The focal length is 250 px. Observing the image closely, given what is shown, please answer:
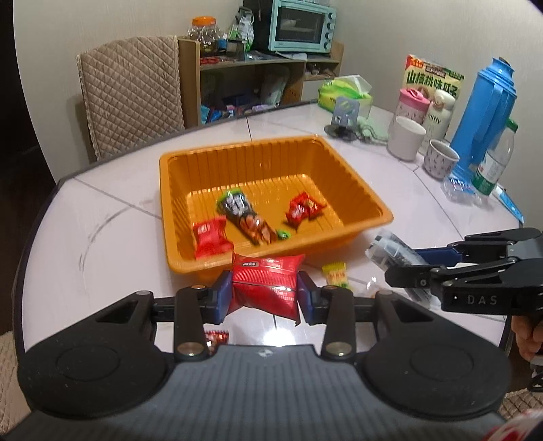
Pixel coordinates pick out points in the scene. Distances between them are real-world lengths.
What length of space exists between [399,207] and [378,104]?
1092 mm

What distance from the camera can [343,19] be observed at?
108.4 centimetres

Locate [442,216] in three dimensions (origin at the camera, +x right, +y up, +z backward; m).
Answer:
(0.356, -0.004, -0.418)

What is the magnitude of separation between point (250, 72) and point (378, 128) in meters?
1.06

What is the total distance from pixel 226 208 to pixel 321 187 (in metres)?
0.17

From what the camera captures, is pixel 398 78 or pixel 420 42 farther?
pixel 398 78

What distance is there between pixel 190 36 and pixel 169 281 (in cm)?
113.6

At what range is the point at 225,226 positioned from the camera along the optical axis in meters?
0.35

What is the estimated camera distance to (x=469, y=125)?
460 mm

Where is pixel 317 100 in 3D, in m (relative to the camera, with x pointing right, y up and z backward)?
(0.164, 0.358, -0.728)

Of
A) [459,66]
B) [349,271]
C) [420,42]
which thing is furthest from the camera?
[420,42]

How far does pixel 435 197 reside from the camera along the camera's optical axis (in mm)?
459

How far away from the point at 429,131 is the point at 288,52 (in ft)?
3.00

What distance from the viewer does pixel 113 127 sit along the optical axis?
2.908 ft

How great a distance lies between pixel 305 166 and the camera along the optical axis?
446 mm

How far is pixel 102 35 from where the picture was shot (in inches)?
29.58

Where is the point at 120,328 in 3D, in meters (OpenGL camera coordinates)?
(-0.044, -0.035, -0.062)

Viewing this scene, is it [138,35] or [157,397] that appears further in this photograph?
[138,35]

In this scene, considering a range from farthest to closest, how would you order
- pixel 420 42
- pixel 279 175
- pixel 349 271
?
pixel 420 42, pixel 279 175, pixel 349 271

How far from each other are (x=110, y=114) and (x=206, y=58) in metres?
0.47

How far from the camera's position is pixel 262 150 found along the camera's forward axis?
0.40 meters

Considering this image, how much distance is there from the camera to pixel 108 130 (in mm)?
879

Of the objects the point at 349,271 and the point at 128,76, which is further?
the point at 128,76
